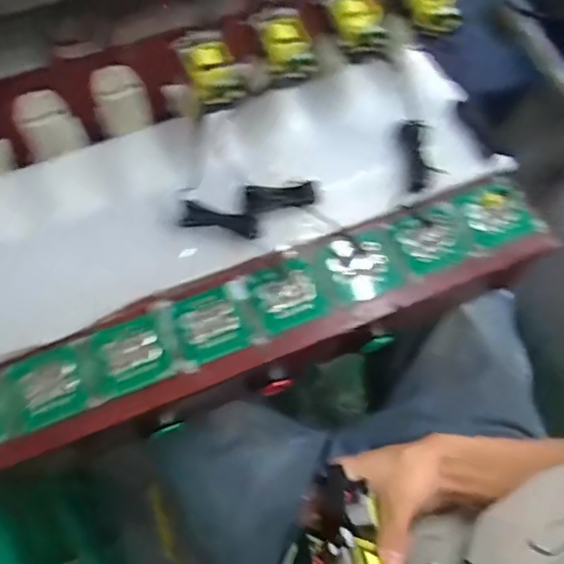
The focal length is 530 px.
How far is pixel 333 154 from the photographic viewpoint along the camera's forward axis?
55.4 cm

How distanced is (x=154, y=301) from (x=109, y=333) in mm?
48

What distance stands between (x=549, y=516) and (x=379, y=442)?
0.303 meters

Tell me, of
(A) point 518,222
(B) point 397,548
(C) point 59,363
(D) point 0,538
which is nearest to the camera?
(B) point 397,548

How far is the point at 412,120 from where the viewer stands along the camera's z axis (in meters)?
0.543

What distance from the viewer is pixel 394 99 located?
0.530 meters

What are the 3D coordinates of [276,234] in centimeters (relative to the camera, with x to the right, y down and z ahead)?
(-0.7, -4.3, 50.0)

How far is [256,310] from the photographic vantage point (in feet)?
1.586

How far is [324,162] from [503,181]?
17.8 cm

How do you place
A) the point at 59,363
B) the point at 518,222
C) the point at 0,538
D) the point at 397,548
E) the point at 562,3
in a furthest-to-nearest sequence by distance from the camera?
the point at 562,3, the point at 0,538, the point at 518,222, the point at 59,363, the point at 397,548

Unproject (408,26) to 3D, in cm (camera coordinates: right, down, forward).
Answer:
(11.9, -24.4, 52.3)

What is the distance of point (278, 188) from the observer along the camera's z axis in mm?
505

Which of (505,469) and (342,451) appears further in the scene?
(342,451)

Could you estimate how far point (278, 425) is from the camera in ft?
2.230

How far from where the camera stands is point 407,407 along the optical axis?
659 millimetres

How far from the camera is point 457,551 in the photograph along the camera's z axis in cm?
48.0

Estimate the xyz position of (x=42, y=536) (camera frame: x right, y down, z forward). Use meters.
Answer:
(-0.358, 0.378, 0.766)

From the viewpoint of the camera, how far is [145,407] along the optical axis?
1.481 feet

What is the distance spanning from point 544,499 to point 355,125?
1.219 ft

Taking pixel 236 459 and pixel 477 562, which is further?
pixel 236 459

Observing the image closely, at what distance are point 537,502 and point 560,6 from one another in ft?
1.951

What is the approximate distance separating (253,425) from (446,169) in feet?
1.224

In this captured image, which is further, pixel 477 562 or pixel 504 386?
pixel 504 386
